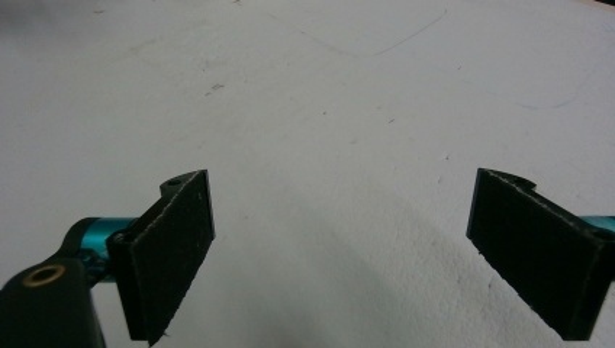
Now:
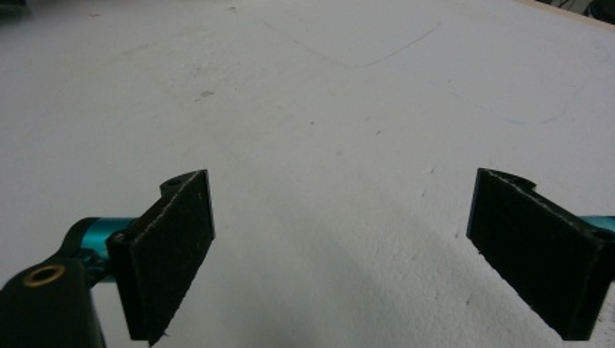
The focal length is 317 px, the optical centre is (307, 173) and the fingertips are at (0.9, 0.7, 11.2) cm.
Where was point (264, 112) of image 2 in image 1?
[275, 103]
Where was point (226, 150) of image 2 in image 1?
[240, 142]
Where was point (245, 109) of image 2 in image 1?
[257, 101]
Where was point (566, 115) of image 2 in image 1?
[578, 99]
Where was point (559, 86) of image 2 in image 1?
[570, 70]
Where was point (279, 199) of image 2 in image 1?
[294, 190]
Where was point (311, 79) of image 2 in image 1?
[320, 69]
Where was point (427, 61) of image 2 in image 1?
[436, 49]
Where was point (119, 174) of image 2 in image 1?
[132, 170]
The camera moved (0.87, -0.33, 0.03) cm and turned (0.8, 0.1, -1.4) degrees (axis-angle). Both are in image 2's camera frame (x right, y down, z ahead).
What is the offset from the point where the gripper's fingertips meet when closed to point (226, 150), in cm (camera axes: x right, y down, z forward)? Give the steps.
Same point in image 1: (240, 142)
Lens distortion: small
Corrected for the turn = (240, 142) rotated by (-0.8, -0.1, 1.4) degrees = (240, 145)
Shift in x = 240 - 226 = 14 px
Pixels from centre = 240 - 307 = -67 px
Depth = (focal length * move right - pixels from centre * move ahead) / shift = (317 * 0.87 - (-67) * 0.03) / 14 = (275.79 - (-2.01)) / 14 = 277.8 / 14 = 19.8 cm
Right of the camera = (x - centre x) * depth / focal length = (226 - 307) * 19.8 / 317 = -5.1 cm
Down from the camera = (y - centre y) * depth / focal length = (150 - 173) * 19.8 / 317 = -1.4 cm
Offset = (right, down, depth) - fingertips = (-5.1, -1.4, 19.8) - (0.9, 0.7, 11.2) = (-6.0, -2.1, 8.6) cm
Between the fingers? no
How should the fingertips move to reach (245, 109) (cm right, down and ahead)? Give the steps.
Same point in image 1: (257, 101)
Lens distortion: small
Corrected for the turn = (257, 101) rotated by (-0.8, -0.1, 1.4) degrees = (258, 104)
Shift in x = 258 - 245 = 13 px
Pixels from centre = 258 - 307 = -49 px
Depth = (focal length * move right - pixels from centre * move ahead) / shift = (317 * 0.87 - (-49) * 0.03) / 13 = (275.79 - (-1.47)) / 13 = 277.26 / 13 = 21.3 cm
Right of the camera = (x - centre x) * depth / focal length = (245 - 307) * 21.3 / 317 = -4.2 cm
Down from the camera = (y - centre y) * depth / focal length = (109 - 173) * 21.3 / 317 = -4.3 cm
Offset = (right, down, depth) - fingertips = (-4.2, -4.3, 21.3) - (0.9, 0.7, 11.2) = (-5.1, -5.0, 10.1) cm
Between the fingers? no
